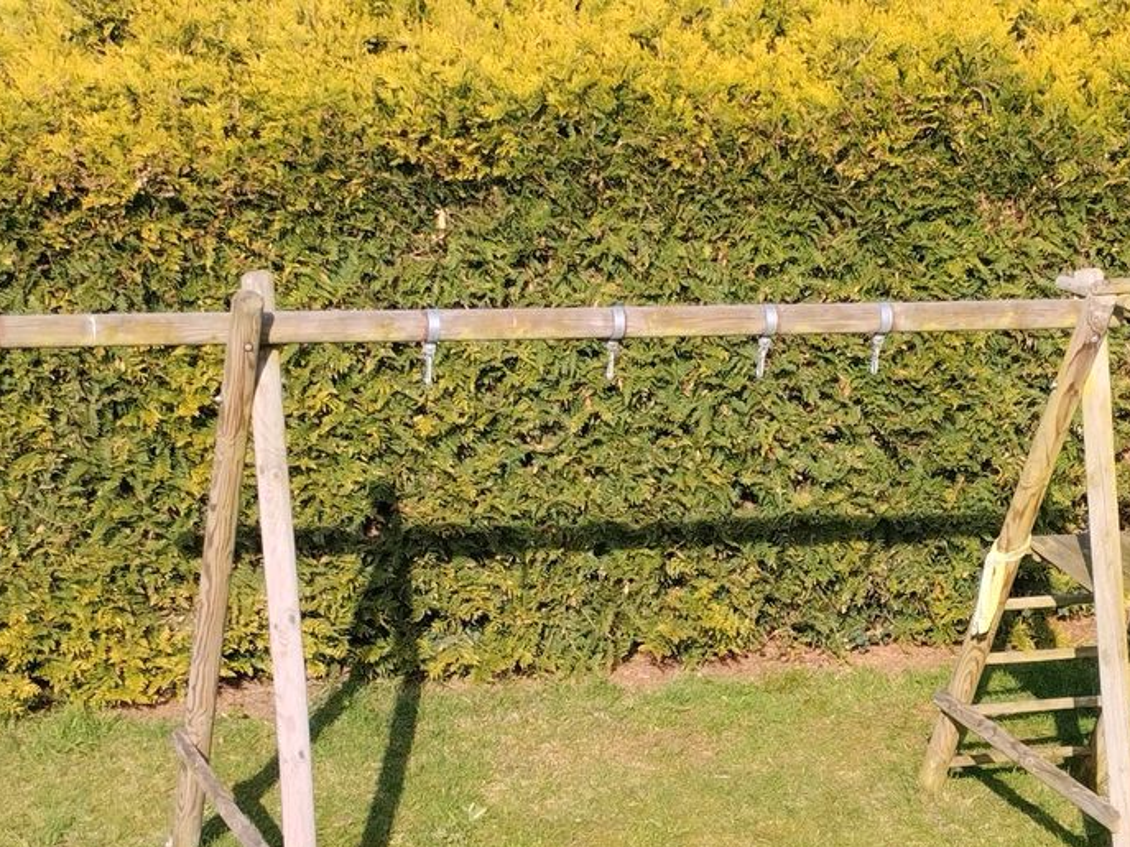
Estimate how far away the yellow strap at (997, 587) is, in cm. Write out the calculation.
Edge pixels: (1007, 551), (971, 636)
Physical span: about 32.8 cm
Span in the image = sqrt((1007 - 971)^2 + (636 - 551)^2) = 92 px
Focal length: about 1560 px
Depth = focal length * physical span / span in the image = 1560 * 32.8 / 92 = 556.2 cm
